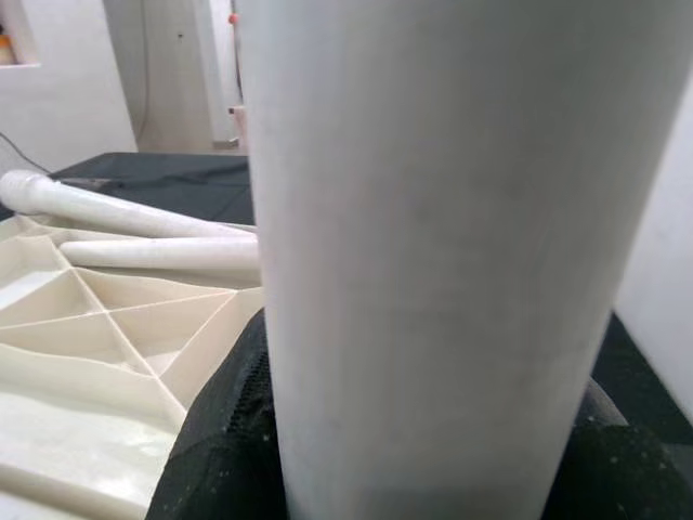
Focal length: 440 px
Tell me the distance between the camera and the spot at pixel (656, 309).
=> 0.304 meters
The spot at pixel (83, 303) is how far from the camera?
=> 0.373 meters
how far away is the spot at pixel (430, 133) from the camera in this shot
=> 0.044 meters
